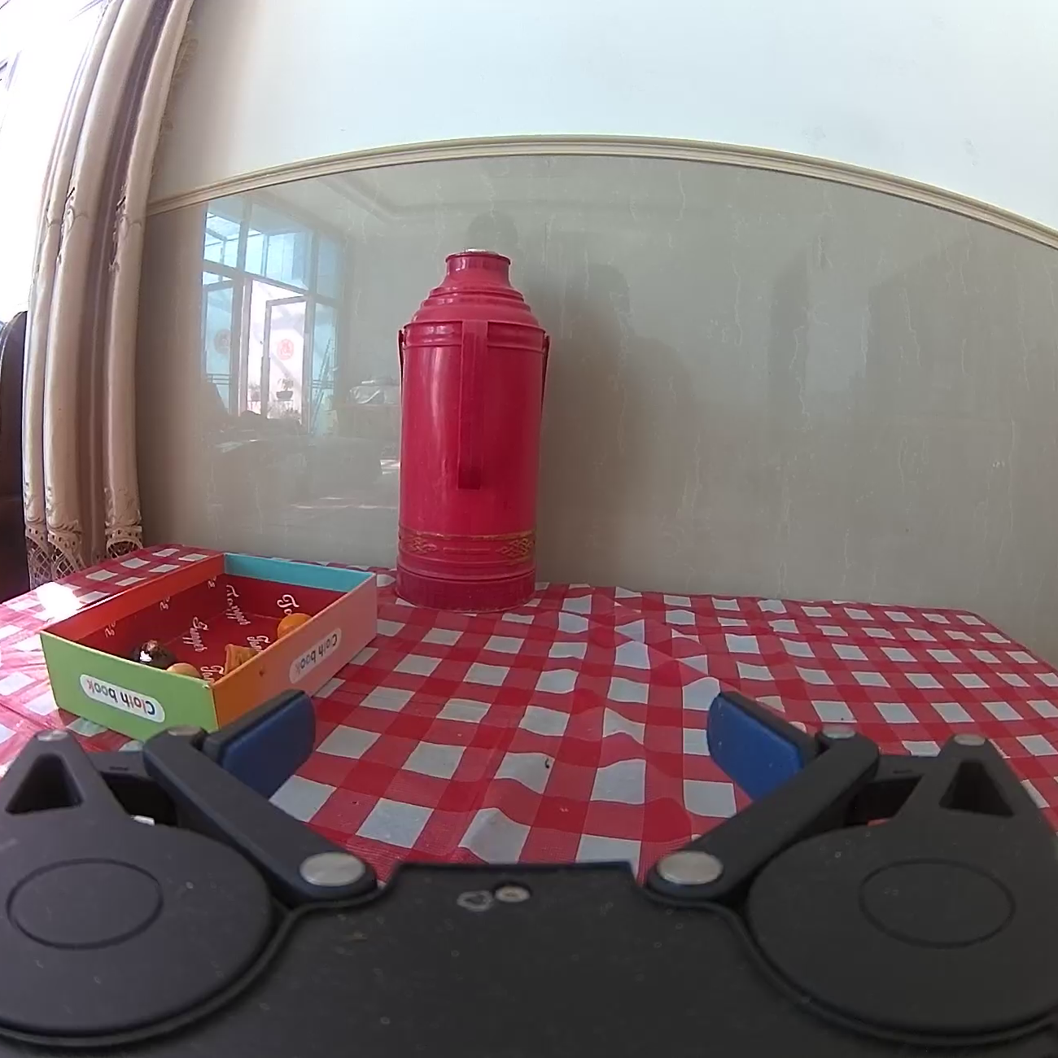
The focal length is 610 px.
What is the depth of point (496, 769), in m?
0.34
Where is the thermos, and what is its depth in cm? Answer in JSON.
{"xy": [470, 457], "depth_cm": 55.5}
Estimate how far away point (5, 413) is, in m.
0.71
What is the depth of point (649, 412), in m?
0.69
